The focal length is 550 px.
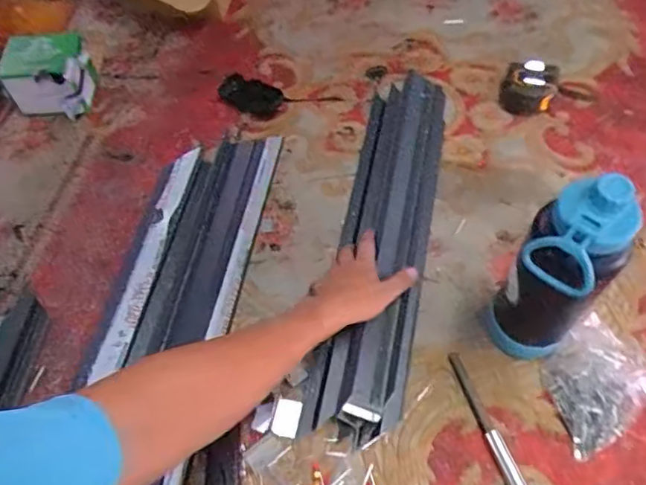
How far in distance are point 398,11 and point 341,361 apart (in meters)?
0.684

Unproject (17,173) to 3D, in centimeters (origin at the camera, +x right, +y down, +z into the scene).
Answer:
(-51.1, -11.5, 91.6)

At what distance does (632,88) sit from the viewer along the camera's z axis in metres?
0.871

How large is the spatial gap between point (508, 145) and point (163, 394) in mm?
657

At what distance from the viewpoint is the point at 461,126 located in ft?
2.846

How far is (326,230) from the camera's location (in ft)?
2.599

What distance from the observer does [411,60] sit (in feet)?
3.060

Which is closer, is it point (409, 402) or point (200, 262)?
point (409, 402)

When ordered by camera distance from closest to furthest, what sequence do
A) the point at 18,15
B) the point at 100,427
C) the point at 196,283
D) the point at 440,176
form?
the point at 100,427, the point at 196,283, the point at 440,176, the point at 18,15

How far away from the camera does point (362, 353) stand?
64.4cm

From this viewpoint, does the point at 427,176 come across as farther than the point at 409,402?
Yes

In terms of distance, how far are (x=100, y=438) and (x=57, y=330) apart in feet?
1.439

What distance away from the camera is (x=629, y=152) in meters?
0.824

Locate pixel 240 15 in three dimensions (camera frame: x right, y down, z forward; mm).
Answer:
(-157, -434, 1047)

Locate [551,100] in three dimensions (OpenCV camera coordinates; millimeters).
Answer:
(361, -225, 864)

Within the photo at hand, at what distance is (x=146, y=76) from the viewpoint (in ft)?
3.240

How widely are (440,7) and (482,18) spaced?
0.084m

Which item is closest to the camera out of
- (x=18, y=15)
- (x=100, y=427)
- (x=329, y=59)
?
(x=100, y=427)

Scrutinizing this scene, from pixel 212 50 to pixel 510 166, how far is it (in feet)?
1.856

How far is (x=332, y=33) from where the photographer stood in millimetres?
1025

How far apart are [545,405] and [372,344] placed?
8.57 inches

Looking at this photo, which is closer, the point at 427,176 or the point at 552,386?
the point at 552,386

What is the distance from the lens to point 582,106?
870mm
